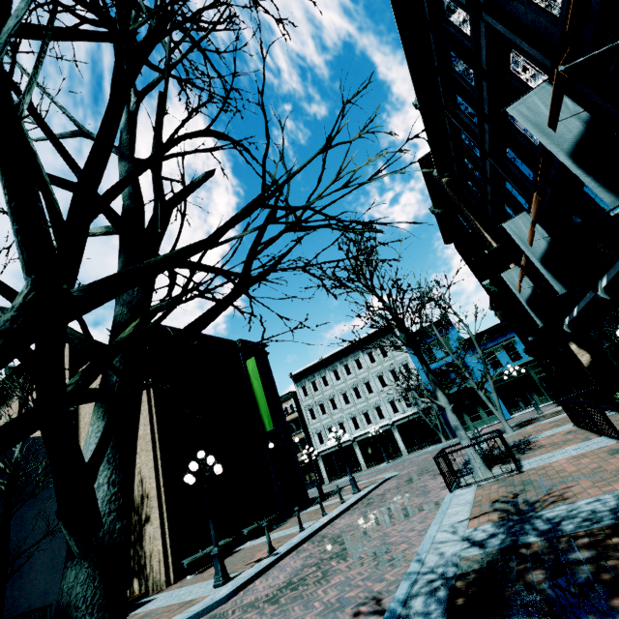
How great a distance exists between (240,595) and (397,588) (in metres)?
5.05

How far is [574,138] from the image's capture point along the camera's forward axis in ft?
18.0

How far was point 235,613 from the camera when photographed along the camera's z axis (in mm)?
6715

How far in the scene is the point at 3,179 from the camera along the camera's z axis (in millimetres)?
754

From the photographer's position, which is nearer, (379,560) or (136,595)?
(379,560)

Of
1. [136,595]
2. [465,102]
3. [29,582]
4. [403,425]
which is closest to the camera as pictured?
[465,102]

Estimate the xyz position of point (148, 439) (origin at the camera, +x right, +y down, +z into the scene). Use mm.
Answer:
(-7423, 5996, 14266)

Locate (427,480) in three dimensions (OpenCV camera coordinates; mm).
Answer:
(5274, 7662, 13891)

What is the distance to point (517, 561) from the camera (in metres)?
4.21

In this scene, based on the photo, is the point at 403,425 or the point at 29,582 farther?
the point at 403,425

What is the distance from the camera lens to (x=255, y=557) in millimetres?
10984

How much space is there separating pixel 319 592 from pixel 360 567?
1.02m

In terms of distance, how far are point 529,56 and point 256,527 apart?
19.8 metres

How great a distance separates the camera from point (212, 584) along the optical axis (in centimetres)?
938

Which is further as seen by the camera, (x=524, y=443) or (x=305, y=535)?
(x=524, y=443)

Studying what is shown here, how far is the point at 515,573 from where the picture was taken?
156 inches

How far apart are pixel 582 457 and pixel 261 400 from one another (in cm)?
1665

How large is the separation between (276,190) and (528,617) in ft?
15.3

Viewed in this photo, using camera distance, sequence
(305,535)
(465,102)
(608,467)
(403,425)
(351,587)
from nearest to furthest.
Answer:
(351,587) → (608,467) → (465,102) → (305,535) → (403,425)

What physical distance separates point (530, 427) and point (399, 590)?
16.5m

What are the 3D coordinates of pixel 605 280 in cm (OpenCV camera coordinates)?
(789, -78, 823)

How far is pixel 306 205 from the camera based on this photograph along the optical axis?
5.26 feet

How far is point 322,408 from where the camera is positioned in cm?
3859
